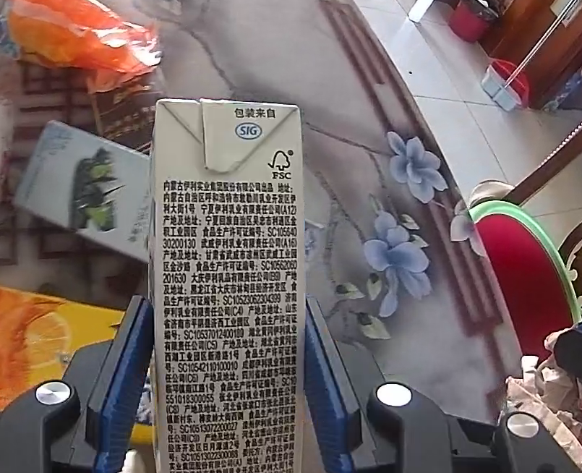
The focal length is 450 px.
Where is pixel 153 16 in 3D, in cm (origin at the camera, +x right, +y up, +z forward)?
(-11.1, 18.5, 32.7)

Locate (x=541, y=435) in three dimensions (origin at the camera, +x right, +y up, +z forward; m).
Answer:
(0.049, -0.038, 0.070)

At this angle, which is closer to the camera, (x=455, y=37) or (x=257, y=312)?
(x=257, y=312)

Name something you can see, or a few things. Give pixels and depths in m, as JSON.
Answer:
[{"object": "upright white milk carton", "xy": [226, 265], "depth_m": 0.104}, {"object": "orange bag", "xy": [73, 30], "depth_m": 0.217}, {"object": "flower-patterned table", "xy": [261, 19], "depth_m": 0.371}, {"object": "yellow juice carton", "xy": [11, 341], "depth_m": 0.158}]

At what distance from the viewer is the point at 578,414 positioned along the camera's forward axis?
0.534ft

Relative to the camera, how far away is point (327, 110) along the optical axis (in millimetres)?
342

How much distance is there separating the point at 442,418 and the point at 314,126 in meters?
0.278

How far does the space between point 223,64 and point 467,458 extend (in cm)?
32.1

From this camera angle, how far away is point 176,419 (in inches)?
3.89

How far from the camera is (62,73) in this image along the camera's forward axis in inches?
10.60

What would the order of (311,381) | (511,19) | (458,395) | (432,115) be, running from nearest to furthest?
(311,381) < (458,395) < (432,115) < (511,19)

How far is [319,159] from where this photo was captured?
1.033ft

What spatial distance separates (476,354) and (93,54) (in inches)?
12.48

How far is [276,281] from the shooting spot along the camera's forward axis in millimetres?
108

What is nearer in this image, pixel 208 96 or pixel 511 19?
pixel 208 96

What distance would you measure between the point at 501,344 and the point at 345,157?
0.606 ft

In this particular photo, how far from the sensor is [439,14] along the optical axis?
220.0 cm

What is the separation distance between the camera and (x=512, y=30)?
1.992m
